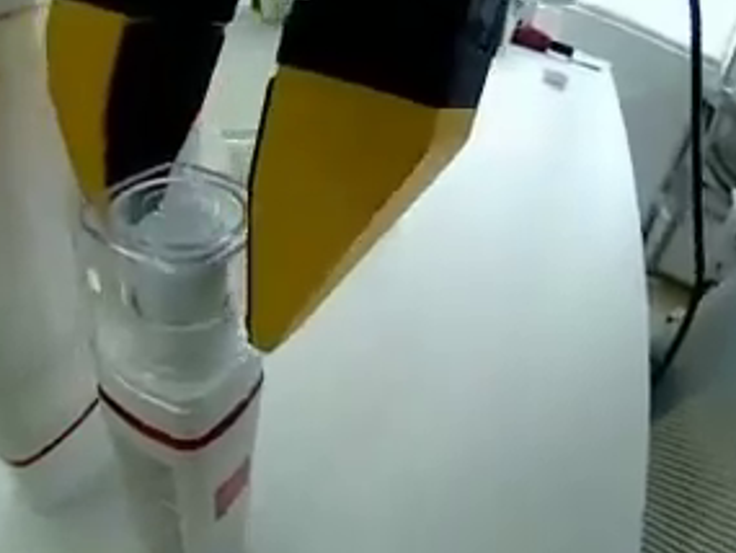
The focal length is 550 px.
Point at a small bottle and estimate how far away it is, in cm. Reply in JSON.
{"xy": [179, 368], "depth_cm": 9.2}
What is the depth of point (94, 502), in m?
0.17
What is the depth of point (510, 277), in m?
0.31
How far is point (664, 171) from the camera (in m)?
1.94
